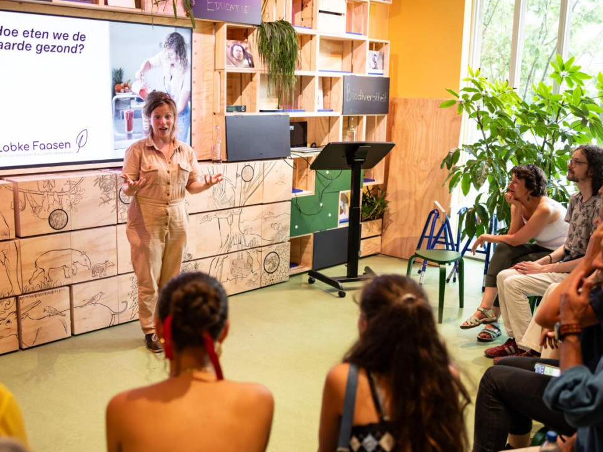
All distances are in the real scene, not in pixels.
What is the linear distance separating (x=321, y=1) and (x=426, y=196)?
2.01 m

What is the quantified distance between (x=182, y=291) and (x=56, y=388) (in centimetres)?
223

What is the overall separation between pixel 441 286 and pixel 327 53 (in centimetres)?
248

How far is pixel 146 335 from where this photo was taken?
4203 mm

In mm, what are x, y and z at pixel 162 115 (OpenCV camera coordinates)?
(-809, -642, 3990)

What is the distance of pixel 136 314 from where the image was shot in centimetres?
461

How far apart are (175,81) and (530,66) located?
10.3ft

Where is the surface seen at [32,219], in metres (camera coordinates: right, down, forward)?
(-1.56, -0.04, 3.96)

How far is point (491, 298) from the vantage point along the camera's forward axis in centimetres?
460

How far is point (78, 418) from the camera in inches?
129

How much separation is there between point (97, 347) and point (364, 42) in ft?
11.8

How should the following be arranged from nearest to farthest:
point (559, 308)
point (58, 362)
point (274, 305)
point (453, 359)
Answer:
point (453, 359) → point (559, 308) → point (58, 362) → point (274, 305)

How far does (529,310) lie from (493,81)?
9.27 feet

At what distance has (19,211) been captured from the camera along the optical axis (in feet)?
12.8

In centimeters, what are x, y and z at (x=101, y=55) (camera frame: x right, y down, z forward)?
(-128, -109, 440)

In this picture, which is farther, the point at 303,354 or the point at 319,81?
the point at 319,81

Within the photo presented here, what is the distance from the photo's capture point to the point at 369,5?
245 inches

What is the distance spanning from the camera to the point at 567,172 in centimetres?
486

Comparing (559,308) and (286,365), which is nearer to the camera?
(559,308)

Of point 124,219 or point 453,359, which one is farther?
point 124,219

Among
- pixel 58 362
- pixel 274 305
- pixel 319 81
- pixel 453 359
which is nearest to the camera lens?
pixel 453 359

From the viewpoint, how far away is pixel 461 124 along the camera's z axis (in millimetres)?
6195

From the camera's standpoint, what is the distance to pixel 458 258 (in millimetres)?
4782
